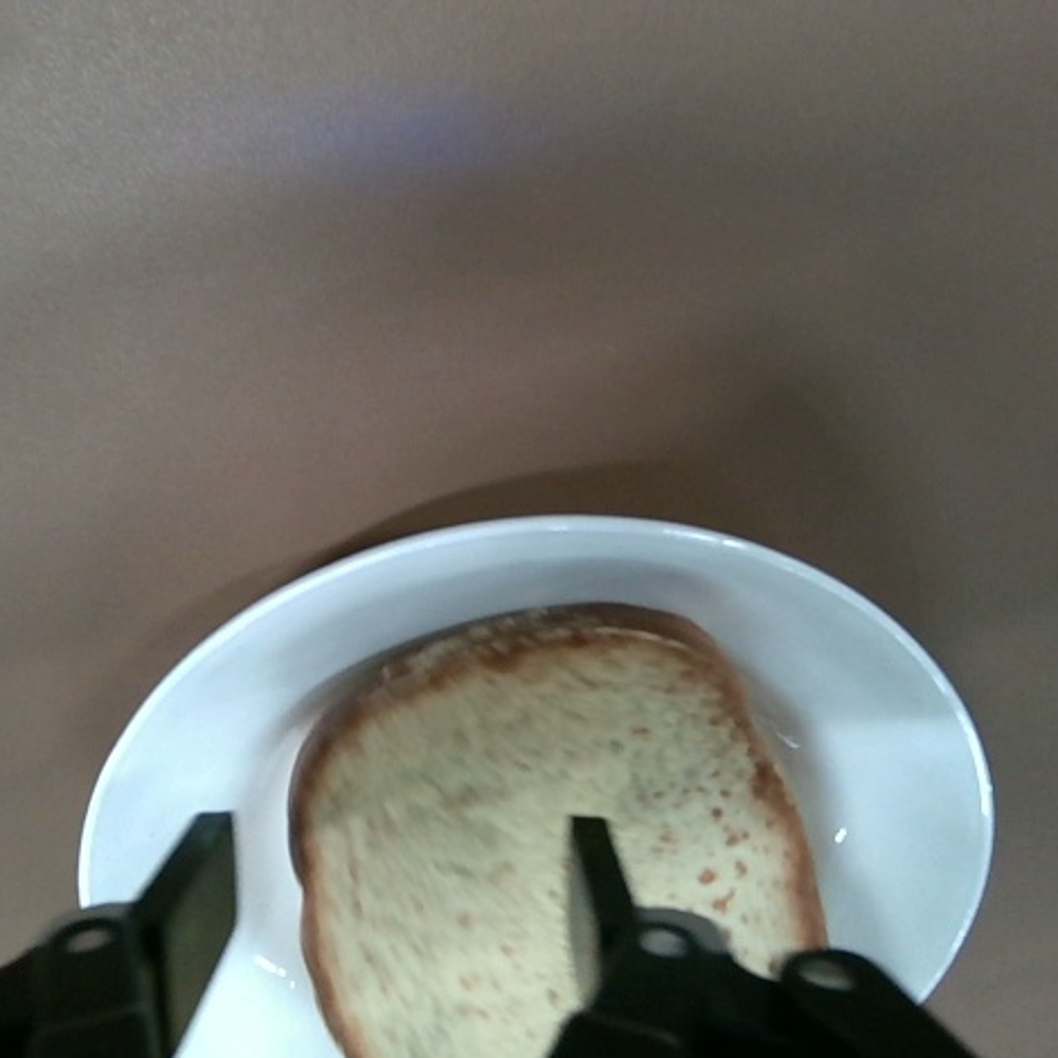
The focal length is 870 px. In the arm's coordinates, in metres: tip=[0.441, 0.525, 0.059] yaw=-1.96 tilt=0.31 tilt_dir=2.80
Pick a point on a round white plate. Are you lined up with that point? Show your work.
Round white plate: at (876, 701)
Spot straight below the gripper: (410, 795)
Error right in the picture ≈ 0.104 m
Error up in the picture ≈ 0.009 m
Picture right, in the arm's axes = (cos(yaw), sin(yaw)) = (cos(-1.96), sin(-1.96)) = (-0.379, -0.925)
Picture up, in the arm's axes = (-sin(yaw), cos(yaw)) = (0.925, -0.379)
Move = error right · picture right + error up · picture up = 0.104 · (-0.379, -0.925) + 0.009 · (0.925, -0.379) = (-0.031, -0.100) m
New position = tip + move = (0.441, 0.525) + (-0.031, -0.100) = (0.410, 0.425) m
Length of the move = √((-0.031)² + (-0.100)²) = 0.105 m
Lined up (within 0.02 m)? 0.105 ≥ 0.02, so no
